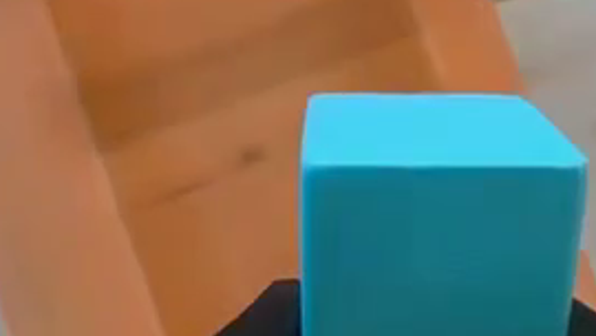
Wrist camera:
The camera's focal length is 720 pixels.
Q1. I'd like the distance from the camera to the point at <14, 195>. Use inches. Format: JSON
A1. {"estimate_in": 7.9}

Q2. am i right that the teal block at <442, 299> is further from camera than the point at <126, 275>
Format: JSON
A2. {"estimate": false}

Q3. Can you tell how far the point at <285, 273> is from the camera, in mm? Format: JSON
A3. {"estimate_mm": 225}

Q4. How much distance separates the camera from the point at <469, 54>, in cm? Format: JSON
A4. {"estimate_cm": 21.7}

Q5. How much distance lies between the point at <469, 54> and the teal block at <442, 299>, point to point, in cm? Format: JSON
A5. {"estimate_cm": 15.4}

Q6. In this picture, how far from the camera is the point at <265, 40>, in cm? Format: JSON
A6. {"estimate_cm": 22.6}

